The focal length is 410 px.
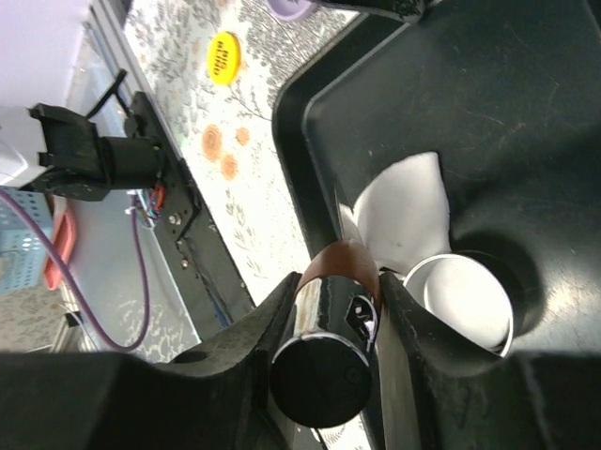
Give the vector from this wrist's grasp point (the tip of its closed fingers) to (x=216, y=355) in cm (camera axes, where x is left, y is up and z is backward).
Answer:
(3.0, -0.4, 7.4)

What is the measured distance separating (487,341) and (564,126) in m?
0.133

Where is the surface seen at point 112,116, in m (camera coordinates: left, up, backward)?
(0.267, 0.155, -0.608)

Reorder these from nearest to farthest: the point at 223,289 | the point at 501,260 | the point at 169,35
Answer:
the point at 501,260 < the point at 223,289 < the point at 169,35

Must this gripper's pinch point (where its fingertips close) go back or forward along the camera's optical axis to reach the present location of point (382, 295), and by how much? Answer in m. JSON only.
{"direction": "back", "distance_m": 0.031}

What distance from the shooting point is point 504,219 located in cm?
23.4

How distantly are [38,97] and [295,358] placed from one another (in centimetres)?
82.9

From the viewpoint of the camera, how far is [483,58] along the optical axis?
0.773ft

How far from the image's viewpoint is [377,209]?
298mm

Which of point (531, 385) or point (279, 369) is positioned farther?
point (279, 369)

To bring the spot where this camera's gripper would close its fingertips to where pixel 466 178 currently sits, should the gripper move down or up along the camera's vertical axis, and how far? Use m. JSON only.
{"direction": "up", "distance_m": 0.050}

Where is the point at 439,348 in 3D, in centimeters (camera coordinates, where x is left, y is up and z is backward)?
(-2.7, -2.4, -7.5)

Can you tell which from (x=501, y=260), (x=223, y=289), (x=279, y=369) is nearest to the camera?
(x=279, y=369)

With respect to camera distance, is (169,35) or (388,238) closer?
(388,238)

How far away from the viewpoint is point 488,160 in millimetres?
238

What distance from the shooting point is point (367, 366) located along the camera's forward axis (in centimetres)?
8.7

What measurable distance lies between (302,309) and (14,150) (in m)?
0.390

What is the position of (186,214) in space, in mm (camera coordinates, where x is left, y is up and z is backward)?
(131, 12, -489)

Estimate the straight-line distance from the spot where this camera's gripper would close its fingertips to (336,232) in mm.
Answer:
177

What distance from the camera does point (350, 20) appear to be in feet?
0.900

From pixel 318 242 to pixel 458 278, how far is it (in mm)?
115

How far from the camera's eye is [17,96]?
28.52 inches

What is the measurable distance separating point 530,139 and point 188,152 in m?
0.377

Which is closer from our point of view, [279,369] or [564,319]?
[279,369]

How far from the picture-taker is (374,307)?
105mm

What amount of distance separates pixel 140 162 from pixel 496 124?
0.399m

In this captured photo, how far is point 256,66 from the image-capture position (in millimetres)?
386
